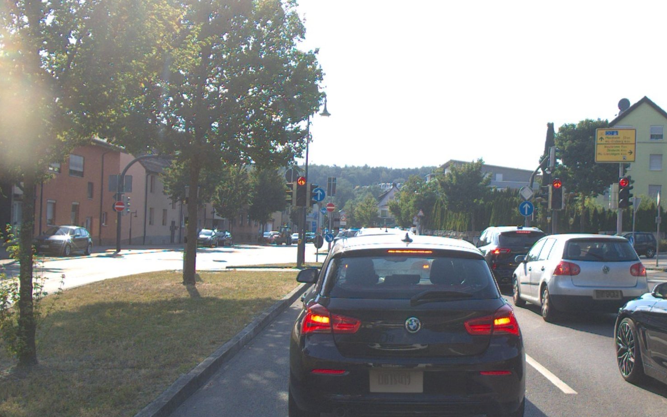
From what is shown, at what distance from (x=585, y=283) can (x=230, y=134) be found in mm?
7847

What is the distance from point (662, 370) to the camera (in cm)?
715

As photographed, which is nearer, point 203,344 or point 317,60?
point 203,344

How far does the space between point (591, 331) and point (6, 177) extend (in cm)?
2852

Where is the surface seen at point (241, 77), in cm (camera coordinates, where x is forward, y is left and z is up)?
(1592, 198, 269)

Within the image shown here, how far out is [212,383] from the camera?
23.4ft

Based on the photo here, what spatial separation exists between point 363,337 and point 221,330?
5.39m

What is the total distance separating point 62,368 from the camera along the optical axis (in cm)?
700

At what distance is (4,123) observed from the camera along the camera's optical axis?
6860mm

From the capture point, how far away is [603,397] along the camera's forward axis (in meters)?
6.62

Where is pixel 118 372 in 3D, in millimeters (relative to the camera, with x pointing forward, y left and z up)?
(6942, 2018, -1465)

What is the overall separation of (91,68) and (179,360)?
2929 mm

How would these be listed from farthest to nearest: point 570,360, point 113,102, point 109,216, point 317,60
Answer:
point 109,216
point 317,60
point 570,360
point 113,102

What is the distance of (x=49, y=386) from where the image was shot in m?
6.35

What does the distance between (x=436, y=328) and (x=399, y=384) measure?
0.43 metres

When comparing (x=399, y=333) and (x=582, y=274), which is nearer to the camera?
(x=399, y=333)

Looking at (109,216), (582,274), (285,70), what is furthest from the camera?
(109,216)

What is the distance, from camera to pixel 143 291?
16.0 metres

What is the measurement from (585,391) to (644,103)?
2671 inches

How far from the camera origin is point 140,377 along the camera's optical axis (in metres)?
6.80

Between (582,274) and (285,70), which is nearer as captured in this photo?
(582,274)

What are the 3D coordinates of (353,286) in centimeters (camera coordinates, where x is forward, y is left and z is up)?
(518, -14, -53)

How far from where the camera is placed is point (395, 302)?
16.2 ft
